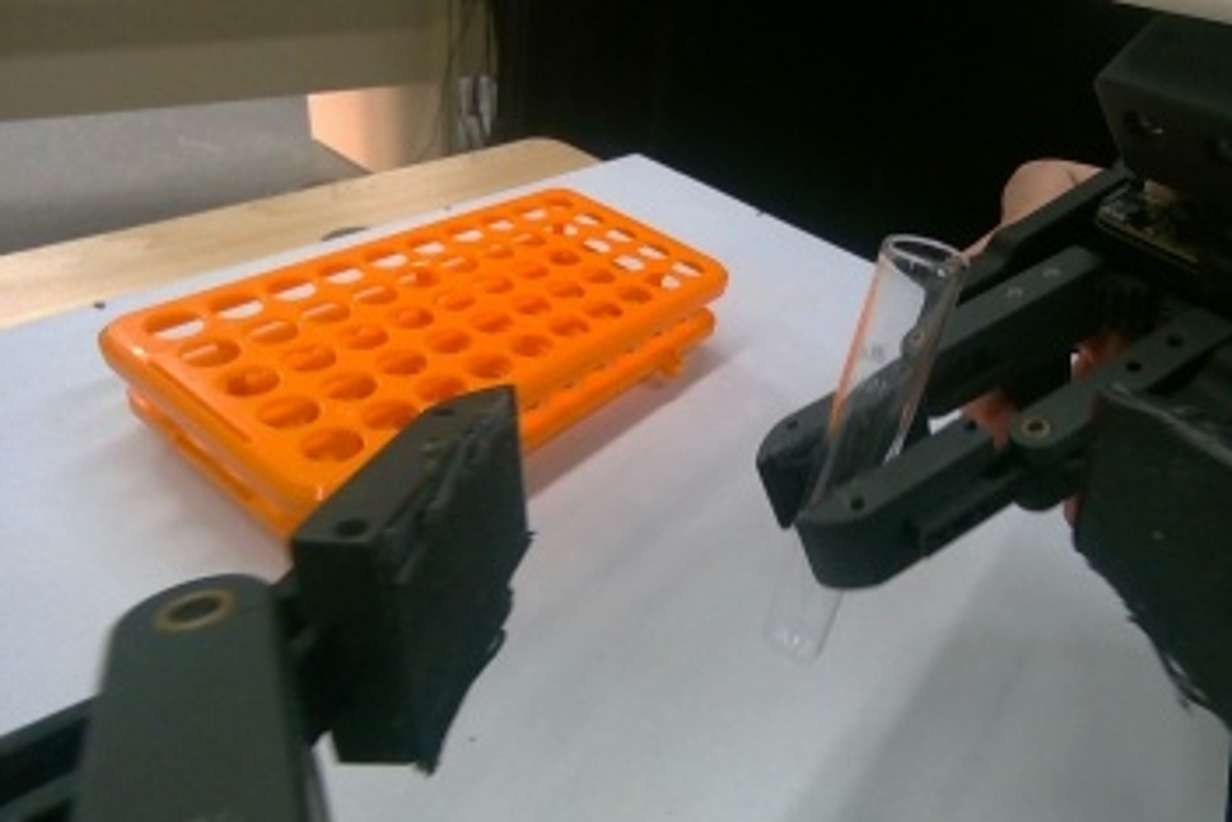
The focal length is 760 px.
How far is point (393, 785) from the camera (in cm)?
21.4
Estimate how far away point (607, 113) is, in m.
1.43
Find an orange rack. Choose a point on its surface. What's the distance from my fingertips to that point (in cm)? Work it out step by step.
Where the fingertips would meet: pixel (791, 432), depth: about 11.2 cm
Orange rack: pixel (537, 295), depth: about 34.1 cm
Forward = object depth - fingertip depth = 34.1 - 11.2 = 22.9 cm
Right of the fingertips: about -9.3 cm
Down from the fingertips: about -5.8 cm
Distance = sqrt(forward^2 + right^2 + down^2) = sqrt(22.9^2 + (-9.3)^2 + (-5.8)^2) = 25.4 cm
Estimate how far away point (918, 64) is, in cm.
105.1
